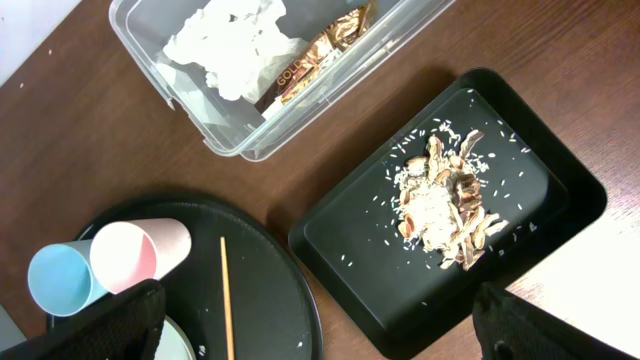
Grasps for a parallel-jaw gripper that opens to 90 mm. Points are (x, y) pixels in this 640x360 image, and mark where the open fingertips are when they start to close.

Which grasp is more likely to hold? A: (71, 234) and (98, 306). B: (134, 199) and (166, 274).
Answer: A

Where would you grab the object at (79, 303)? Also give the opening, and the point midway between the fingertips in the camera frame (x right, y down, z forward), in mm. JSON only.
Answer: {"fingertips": [[88, 229], [109, 304]], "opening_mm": 87, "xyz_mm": [-245, 99, 361]}

